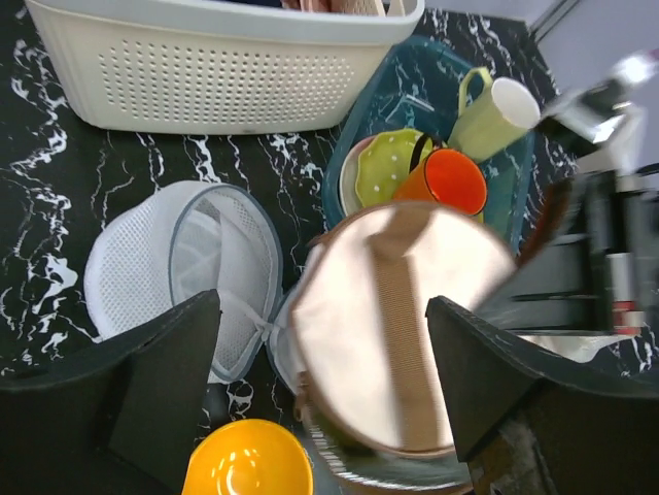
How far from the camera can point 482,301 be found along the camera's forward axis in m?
0.27

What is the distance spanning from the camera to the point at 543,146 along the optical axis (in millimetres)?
714

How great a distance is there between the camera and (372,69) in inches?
17.83

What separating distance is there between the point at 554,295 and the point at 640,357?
0.52 m

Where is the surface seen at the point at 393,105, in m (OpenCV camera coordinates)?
(0.097, -0.224, 0.618)

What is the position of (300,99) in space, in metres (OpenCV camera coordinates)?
(-0.035, -0.174, 0.459)

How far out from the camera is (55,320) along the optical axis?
373mm

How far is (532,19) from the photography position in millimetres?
844

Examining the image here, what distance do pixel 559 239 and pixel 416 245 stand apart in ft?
0.29

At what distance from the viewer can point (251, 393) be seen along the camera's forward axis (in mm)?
410

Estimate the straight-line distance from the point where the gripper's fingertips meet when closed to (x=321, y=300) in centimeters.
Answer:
9.9

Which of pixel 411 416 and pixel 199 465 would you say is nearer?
pixel 411 416

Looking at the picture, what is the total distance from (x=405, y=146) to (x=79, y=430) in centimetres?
54.6

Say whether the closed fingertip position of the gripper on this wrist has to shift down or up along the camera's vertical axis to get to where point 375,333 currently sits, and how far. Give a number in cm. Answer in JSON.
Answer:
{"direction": "down", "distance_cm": 3.2}

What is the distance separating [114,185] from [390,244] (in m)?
0.33

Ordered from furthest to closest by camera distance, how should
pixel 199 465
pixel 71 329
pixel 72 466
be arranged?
pixel 71 329 → pixel 199 465 → pixel 72 466

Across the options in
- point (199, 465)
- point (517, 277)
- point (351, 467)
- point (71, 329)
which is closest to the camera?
point (351, 467)

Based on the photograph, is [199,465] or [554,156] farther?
[554,156]

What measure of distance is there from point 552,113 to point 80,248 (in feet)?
1.41

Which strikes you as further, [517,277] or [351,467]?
[517,277]

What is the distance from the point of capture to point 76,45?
331 millimetres

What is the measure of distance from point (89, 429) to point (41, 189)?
0.43 metres

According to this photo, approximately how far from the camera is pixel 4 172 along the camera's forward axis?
1.315 ft

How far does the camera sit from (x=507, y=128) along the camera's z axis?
1.728ft

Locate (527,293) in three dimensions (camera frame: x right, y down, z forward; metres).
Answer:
(0.127, 0.027, 0.258)

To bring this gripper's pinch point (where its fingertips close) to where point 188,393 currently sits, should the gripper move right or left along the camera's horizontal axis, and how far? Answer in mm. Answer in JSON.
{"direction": "left", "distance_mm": 40}

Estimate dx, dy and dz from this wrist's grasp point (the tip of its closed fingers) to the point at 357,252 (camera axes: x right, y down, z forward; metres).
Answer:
(0.019, -0.019, 0.106)
